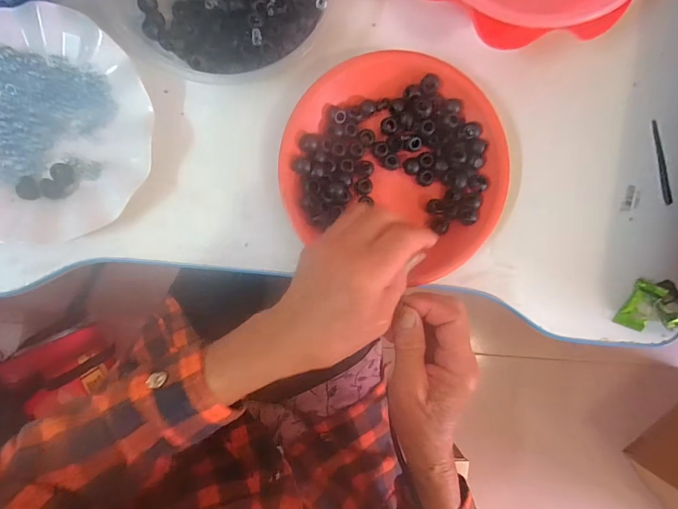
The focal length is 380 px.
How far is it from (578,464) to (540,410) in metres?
0.19

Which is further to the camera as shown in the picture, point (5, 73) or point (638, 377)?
point (638, 377)

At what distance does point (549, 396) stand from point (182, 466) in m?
1.08

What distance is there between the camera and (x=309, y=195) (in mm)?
324

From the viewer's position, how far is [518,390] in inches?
44.46

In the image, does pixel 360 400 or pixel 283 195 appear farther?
pixel 360 400

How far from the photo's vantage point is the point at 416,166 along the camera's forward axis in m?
0.34

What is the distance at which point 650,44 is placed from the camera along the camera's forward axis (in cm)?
36.4

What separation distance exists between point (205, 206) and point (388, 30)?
0.23 m

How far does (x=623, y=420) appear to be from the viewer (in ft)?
3.41

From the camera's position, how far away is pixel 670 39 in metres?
0.37

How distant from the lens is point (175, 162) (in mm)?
333

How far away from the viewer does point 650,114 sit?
1.213ft

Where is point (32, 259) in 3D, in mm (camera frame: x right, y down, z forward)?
(-268, 4, 323)

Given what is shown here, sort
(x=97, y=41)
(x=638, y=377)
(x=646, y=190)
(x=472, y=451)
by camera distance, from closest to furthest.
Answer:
(x=97, y=41)
(x=646, y=190)
(x=638, y=377)
(x=472, y=451)

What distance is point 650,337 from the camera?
0.38 m

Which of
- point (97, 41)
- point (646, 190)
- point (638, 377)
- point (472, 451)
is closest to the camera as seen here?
point (97, 41)

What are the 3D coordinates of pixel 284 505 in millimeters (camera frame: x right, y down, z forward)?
(-40, 184, 273)

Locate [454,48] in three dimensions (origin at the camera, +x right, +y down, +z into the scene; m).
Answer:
(0.104, -0.188, 0.351)

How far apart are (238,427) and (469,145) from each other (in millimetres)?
331

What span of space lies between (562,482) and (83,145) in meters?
1.46

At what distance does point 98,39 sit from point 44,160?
4.33 inches
